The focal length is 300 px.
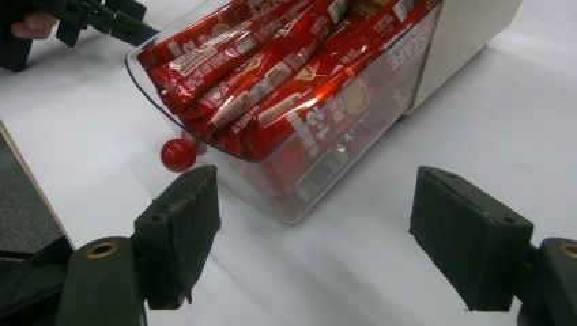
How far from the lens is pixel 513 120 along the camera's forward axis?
195mm

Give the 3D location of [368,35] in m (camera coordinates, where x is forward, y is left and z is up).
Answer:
(0.146, -0.040, 0.063)

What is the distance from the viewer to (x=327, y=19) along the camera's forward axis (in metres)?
0.170

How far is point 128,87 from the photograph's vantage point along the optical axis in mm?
255

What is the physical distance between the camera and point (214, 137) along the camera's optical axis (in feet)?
0.470

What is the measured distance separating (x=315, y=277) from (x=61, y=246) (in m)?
0.384

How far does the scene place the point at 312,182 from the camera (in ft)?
0.451

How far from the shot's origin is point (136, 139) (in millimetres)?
208

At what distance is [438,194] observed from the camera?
0.083m

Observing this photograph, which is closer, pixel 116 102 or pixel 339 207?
pixel 339 207

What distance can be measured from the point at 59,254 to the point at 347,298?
38.6cm

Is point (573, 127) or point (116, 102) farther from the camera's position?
point (116, 102)

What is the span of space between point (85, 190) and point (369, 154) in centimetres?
17.6

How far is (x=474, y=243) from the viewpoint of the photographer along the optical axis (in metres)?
0.070

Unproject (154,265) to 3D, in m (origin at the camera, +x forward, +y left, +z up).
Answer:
(0.066, 0.030, -0.023)

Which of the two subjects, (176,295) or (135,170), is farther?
(135,170)

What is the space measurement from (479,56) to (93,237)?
311 mm
